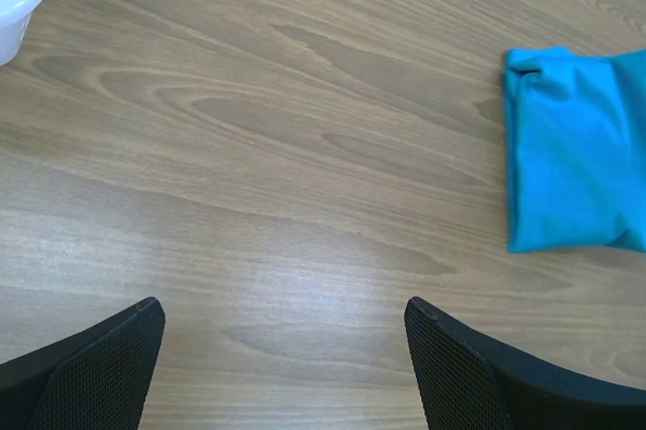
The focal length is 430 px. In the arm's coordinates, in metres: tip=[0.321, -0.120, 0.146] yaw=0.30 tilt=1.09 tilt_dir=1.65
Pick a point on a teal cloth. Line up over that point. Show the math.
Teal cloth: at (574, 108)
Going straight down, the gripper lands at: (210, 317)
Offset right in the image ≈ 0.310 m
Offset up in the image ≈ 0.186 m
Image right, in the arm's axes = (cos(yaw), sin(yaw)) = (cos(0.30), sin(0.30)) = (0.955, 0.296)
Image up, in the arm's axes = (-sin(yaw), cos(yaw)) = (-0.296, 0.955)
Move = offset right × image right + offset up × image up = 0.310 × (0.955, 0.296) + 0.186 × (-0.296, 0.955) = (0.241, 0.269) m
New position = tip + move = (0.321, -0.120) + (0.241, 0.269) = (0.562, 0.149) m
Distance to move = √(0.241² + 0.269²) = 0.361 m
Already lined up (within 0.02 m)? 0.361 ≥ 0.02, so no
